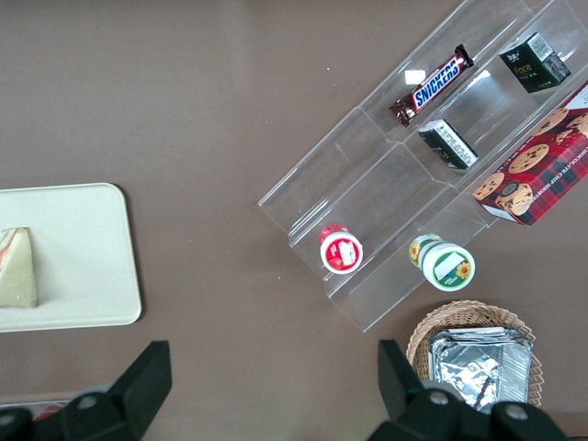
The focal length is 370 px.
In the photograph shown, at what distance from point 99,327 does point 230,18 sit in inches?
22.40

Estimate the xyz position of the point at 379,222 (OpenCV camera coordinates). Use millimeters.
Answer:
(135, 8, 611)

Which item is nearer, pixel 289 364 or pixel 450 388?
pixel 450 388

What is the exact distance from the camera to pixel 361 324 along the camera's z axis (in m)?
0.615

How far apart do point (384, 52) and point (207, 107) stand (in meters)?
0.290

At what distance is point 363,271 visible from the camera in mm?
596

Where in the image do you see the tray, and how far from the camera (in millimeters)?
(83, 258), 632 millimeters

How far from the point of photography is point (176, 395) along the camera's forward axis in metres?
0.690

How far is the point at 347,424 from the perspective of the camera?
0.670m

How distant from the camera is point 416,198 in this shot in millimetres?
604

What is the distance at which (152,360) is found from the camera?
124 mm

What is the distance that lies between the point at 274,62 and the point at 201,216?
0.898 feet

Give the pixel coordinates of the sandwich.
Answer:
[18,268]

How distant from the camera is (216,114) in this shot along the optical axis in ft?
1.916

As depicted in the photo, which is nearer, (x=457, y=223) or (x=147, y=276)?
(x=457, y=223)

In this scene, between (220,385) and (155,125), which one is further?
(220,385)

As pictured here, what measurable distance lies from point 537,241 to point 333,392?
0.435 m

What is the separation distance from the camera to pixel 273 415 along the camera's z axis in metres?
0.671

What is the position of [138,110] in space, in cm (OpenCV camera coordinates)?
(-25.8, -17.2, 58.6)
